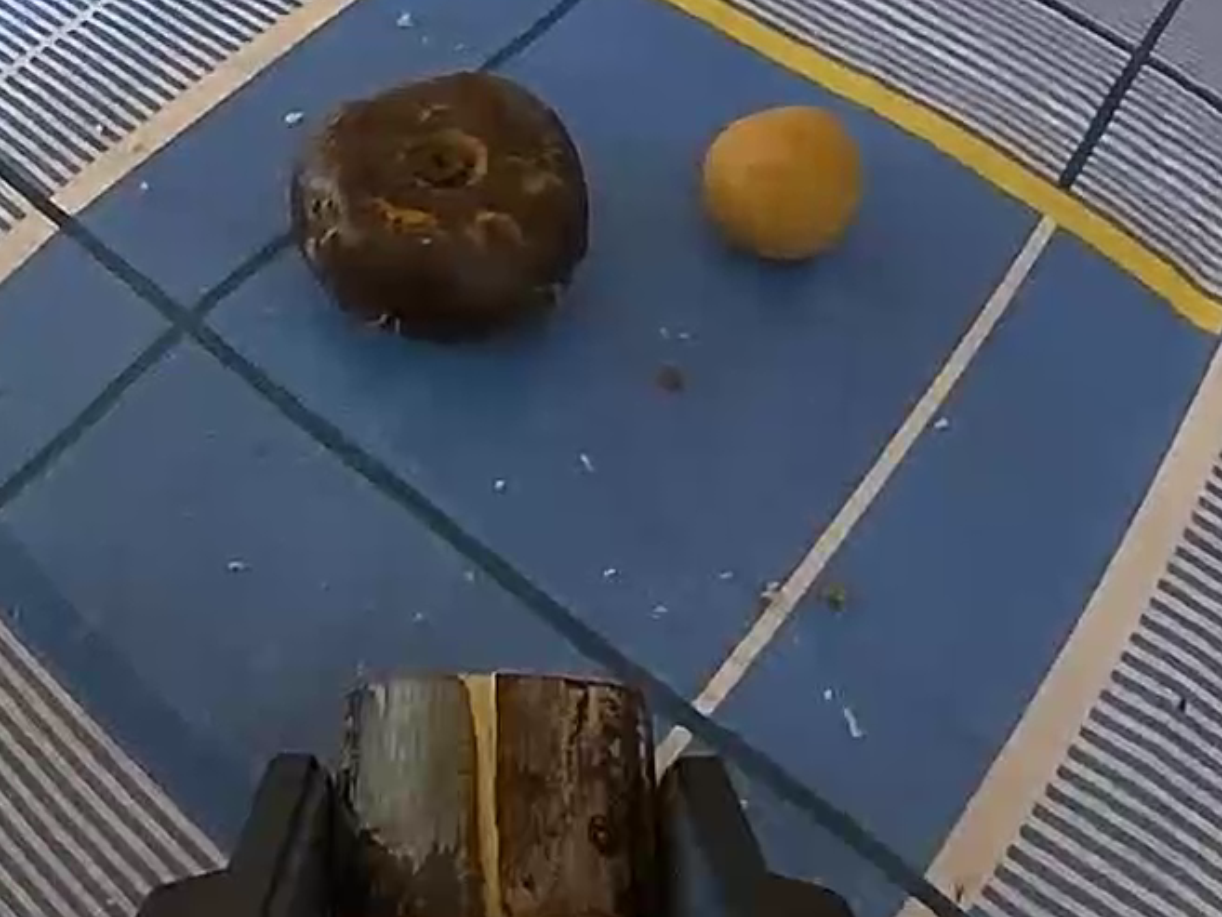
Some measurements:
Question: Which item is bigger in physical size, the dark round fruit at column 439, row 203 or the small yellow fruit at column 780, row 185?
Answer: The dark round fruit.

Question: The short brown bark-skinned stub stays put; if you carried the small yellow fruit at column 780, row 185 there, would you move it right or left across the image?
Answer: Left.

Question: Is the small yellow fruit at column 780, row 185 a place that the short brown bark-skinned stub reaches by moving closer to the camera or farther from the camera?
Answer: Farther.

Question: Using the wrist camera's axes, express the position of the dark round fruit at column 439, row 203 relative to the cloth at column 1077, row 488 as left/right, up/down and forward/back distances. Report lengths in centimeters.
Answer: 9.4 cm to the left; 3.9 cm up; 0.0 cm back.

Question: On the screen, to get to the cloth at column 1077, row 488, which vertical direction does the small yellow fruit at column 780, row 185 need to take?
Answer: Down.

